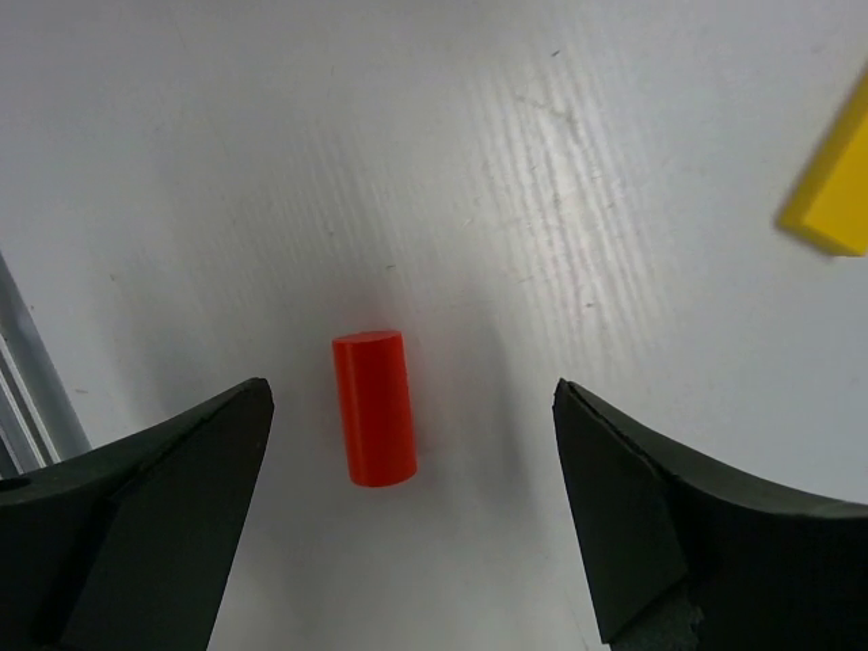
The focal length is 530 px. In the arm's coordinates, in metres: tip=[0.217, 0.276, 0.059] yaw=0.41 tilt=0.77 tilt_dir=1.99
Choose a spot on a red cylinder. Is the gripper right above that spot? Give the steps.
Red cylinder: at (369, 358)
Where the gripper would land: (419, 363)
Error right in the picture: about -0.016 m
Error up in the picture: about 0.005 m
Picture right, in the arm's axes = (cos(yaw), sin(yaw)) = (cos(0.41), sin(0.41)) = (0.917, 0.399)
Picture up, in the arm's axes = (-sin(yaw), cos(yaw)) = (-0.399, 0.917)
Move = error right * picture right + error up * picture up = -0.016 * (0.917, 0.399) + 0.005 * (-0.399, 0.917) = (-0.017, -0.002) m
Goal = tip + move = (0.217, 0.276) + (-0.017, -0.002) = (0.200, 0.274) m
Length of the move = sqrt((-0.017)^2 + (-0.002)^2) = 0.017 m
Lined up (within 0.02 m)? 0.017 < 0.02, so yes
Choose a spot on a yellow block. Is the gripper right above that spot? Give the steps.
Yellow block: at (827, 209)
Where the gripper would land: (419, 363)
Error right in the picture: about 0.134 m
Error up in the picture: about 0.055 m
Picture right, in the arm's axes = (cos(yaw), sin(yaw)) = (cos(0.41), sin(0.41)) = (0.917, 0.399)
Picture up, in the arm's axes = (-sin(yaw), cos(yaw)) = (-0.399, 0.917)
Move = error right * picture right + error up * picture up = 0.134 * (0.917, 0.399) + 0.055 * (-0.399, 0.917) = (0.101, 0.104) m
Goal = tip + move = (0.217, 0.276) + (0.101, 0.104) = (0.318, 0.380) m
Length of the move = sqrt(0.101^2 + 0.104^2) = 0.145 m
Lined up (within 0.02 m)? 0.145 >= 0.02, so no
